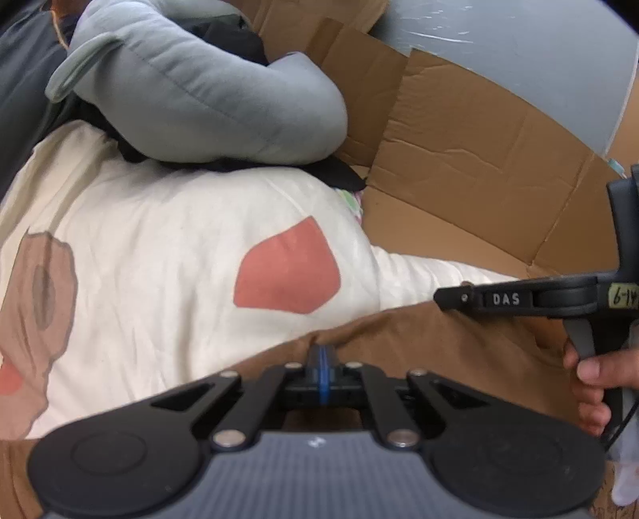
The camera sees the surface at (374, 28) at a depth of 269 millimetres.
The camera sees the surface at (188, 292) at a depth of 132 millimetres.
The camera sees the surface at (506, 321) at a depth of 199 millimetres.
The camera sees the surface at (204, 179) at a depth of 170 millimetres.
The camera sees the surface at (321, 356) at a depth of 119 millimetres.
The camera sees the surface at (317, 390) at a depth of 93 millimetres.
